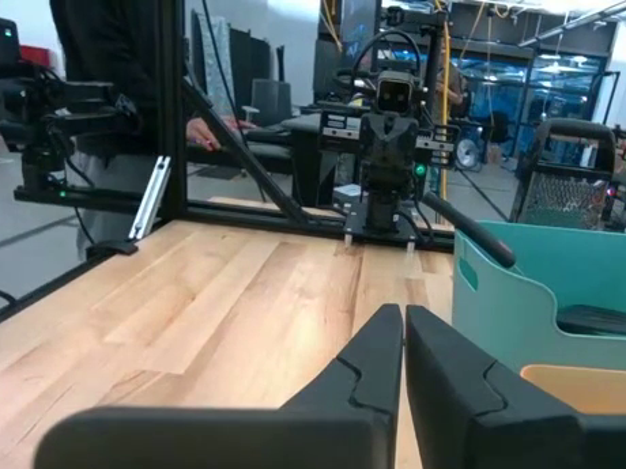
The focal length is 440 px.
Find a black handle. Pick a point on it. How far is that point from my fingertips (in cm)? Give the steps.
Where the fingertips would meet: pixel (409, 323), depth: about 10.9 cm
Black handle: pixel (471, 229), depth: about 47.0 cm
Ahead = object depth - fingertip depth = 47.0 - 10.9 = 36.1 cm
Right of the fingertips: about 10.1 cm
Down from the fingertips: about -3.9 cm
Distance = sqrt(ahead^2 + right^2 + down^2) = sqrt(36.1^2 + 10.1^2 + (-3.9)^2) = 37.7 cm
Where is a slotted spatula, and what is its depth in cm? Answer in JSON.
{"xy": [585, 320], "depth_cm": 45.5}
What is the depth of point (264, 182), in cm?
74.9
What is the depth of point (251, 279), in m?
0.576
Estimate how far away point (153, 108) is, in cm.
78.7
